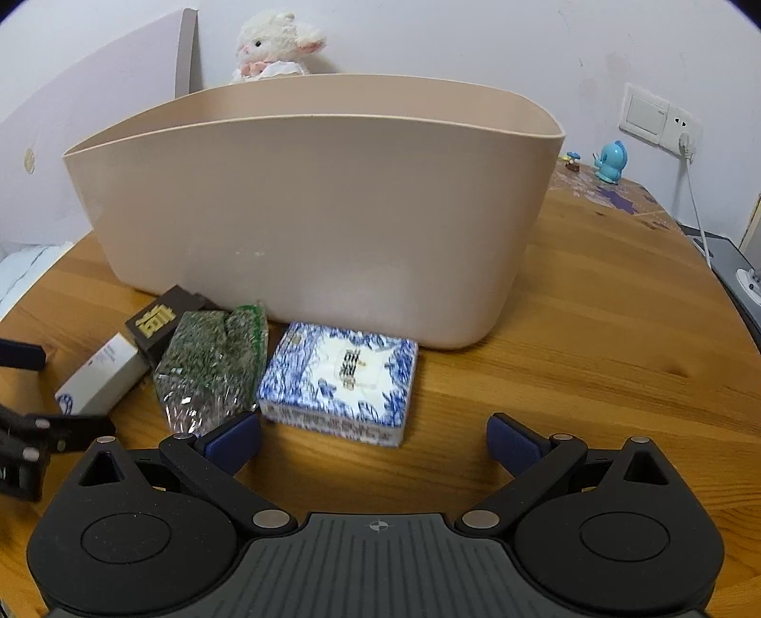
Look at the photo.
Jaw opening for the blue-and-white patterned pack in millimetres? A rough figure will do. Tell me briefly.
63 mm or so.
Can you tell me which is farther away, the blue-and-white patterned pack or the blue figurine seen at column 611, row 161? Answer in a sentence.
That would be the blue figurine.
